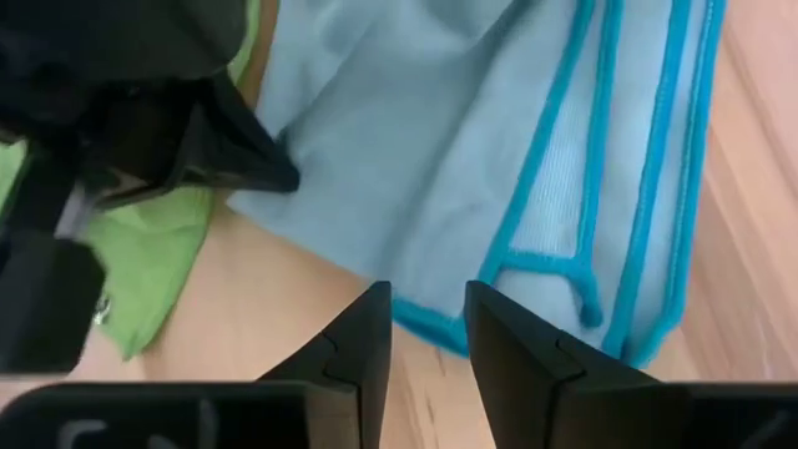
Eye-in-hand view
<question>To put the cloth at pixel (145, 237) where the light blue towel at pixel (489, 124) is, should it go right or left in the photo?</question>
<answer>Right.</answer>
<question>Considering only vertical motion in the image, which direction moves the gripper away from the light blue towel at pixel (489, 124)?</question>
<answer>Down.</answer>
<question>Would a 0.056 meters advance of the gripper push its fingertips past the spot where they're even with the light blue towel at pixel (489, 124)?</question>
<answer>No.</answer>
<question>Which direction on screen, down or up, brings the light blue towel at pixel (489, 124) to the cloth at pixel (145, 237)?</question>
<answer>Down.</answer>
